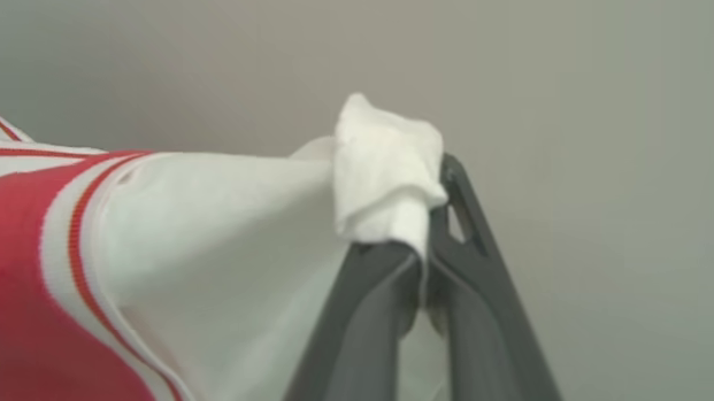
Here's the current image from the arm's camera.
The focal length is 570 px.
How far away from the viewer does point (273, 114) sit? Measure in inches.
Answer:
15.7 in, roughly.
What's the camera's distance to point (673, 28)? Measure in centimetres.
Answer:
26.0 cm or so.
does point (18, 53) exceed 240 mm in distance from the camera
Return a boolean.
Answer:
true
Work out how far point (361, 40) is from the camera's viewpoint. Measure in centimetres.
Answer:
Close to 33.7 cm.
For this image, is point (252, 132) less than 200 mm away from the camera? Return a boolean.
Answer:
false
